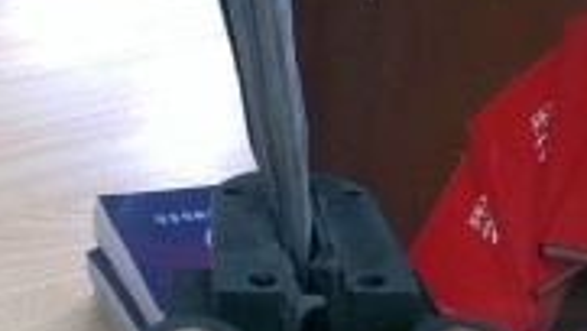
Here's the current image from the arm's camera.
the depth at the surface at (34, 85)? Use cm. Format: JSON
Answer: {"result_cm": 34.7}
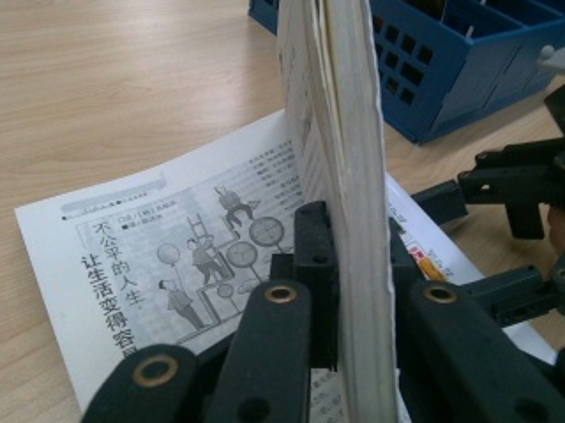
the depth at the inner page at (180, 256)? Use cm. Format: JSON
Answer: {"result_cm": 20.3}
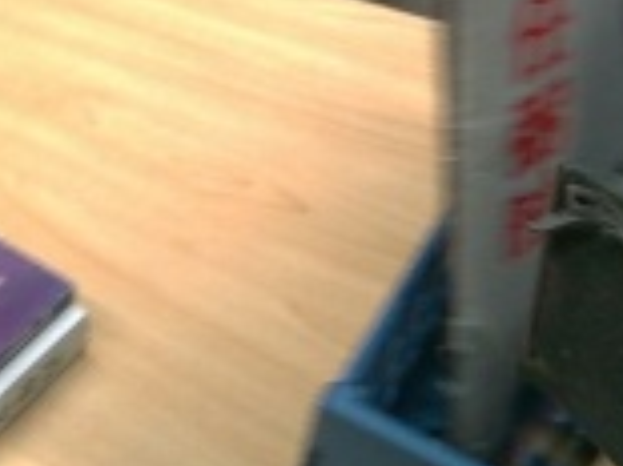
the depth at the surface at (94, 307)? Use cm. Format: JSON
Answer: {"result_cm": 28.7}
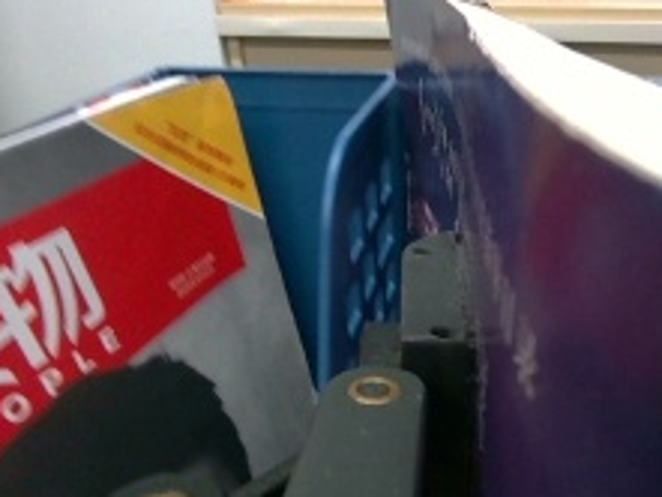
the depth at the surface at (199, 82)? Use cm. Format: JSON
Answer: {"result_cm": 21.0}
